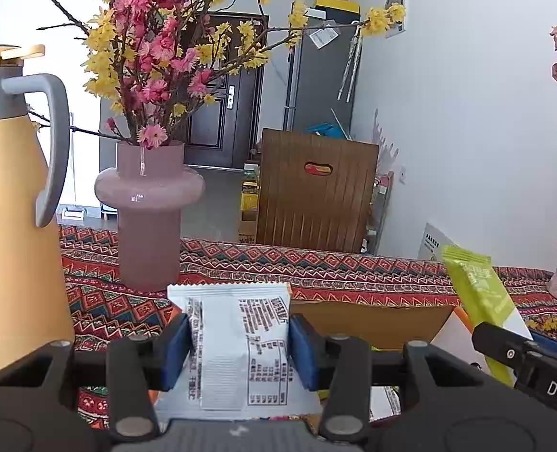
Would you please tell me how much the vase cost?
I can't tell its price from the photo.
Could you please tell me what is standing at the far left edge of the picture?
A yellow-orange jug with a grey handle
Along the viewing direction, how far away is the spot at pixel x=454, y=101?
About 1393 millimetres.
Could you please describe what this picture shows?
A dark gripper holds a white packet above an open box on a table with a patterned cloth, with a jug, a vase of pink and yellow flowers, and a room with a door behind.
